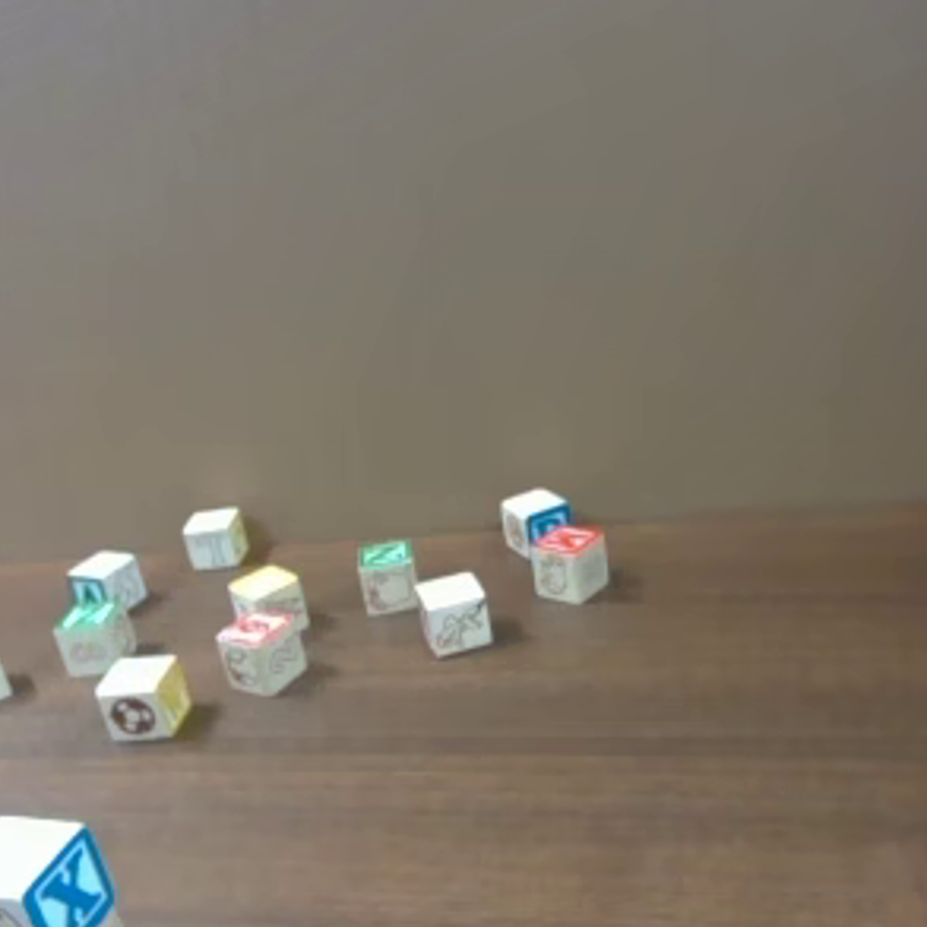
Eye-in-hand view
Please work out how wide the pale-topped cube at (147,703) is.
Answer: 40 millimetres
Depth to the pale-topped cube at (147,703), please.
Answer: 479 millimetres
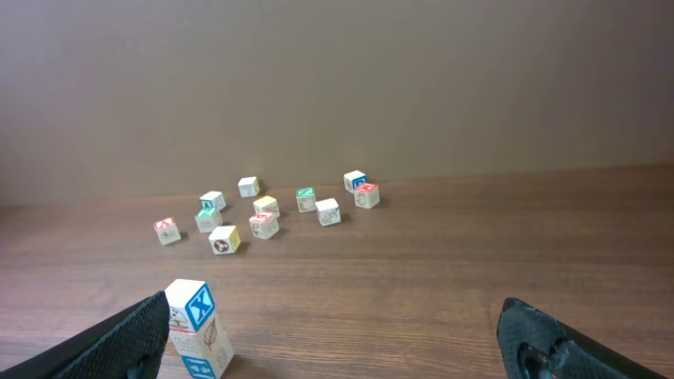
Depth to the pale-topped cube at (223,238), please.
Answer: 477 millimetres
